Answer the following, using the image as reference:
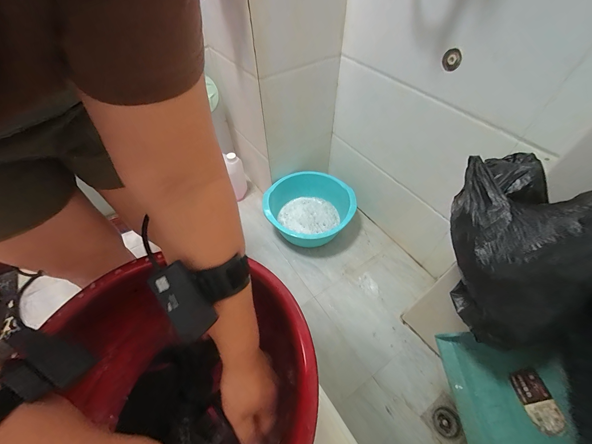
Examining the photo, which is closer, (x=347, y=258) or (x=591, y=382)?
(x=591, y=382)

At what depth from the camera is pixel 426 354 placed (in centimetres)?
78.9

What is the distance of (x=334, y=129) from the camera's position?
1.02 meters

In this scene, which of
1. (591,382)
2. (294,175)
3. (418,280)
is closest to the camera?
(591,382)

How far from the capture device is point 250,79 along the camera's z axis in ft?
2.48

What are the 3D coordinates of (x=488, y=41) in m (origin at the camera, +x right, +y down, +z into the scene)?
(0.376, -0.353, 0.498)

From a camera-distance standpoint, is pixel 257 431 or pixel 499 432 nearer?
pixel 257 431

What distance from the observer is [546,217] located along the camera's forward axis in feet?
1.01

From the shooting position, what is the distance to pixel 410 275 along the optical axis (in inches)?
37.25

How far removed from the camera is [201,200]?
0.813 feet

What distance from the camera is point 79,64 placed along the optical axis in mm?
167

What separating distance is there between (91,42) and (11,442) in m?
0.30

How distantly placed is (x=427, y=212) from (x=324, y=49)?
625 millimetres

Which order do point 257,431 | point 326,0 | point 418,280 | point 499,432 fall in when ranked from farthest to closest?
point 418,280, point 326,0, point 499,432, point 257,431

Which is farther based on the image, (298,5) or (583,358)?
(298,5)

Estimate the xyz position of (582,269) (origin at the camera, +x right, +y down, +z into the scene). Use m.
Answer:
(0.308, 0.051, 0.274)

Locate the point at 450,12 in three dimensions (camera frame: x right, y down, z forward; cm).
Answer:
(31.2, -42.2, 51.4)

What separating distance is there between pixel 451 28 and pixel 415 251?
68.9 cm

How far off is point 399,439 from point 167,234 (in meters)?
0.81

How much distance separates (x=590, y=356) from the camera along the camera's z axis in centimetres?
35.7

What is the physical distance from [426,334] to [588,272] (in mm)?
633

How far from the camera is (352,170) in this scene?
41.08 inches

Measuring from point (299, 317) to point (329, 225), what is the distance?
0.74 m
